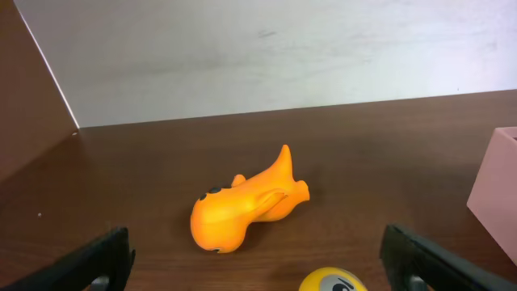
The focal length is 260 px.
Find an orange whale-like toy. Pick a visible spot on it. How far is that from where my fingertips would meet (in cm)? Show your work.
Where the fingertips would meet: pixel (257, 239), depth ≈ 9.5 cm
Orange whale-like toy: pixel (261, 198), depth ≈ 28.3 cm
Forward = object depth - fingertip depth = 28.3 - 9.5 = 18.8 cm
Right of the fingertips ≈ 0.2 cm
Down from the fingertips ≈ 2.2 cm
Total distance = √(forward² + right² + down²) = √(18.8² + 0.2² + 2.2²) = 18.9 cm
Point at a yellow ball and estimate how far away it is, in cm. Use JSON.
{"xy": [329, 279], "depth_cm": 19.4}
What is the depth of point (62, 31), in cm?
58.3
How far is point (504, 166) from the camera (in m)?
0.24
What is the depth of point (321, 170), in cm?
40.4
